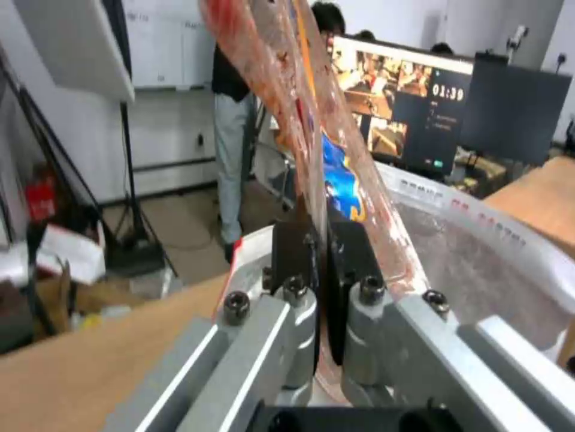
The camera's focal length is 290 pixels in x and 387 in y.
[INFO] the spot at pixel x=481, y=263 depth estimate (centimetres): 33.3
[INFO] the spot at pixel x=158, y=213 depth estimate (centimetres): 263.6
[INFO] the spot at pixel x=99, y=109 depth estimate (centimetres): 226.1
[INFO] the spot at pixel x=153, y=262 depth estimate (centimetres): 196.6
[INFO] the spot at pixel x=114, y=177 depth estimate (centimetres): 247.8
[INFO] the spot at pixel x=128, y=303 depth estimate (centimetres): 165.6
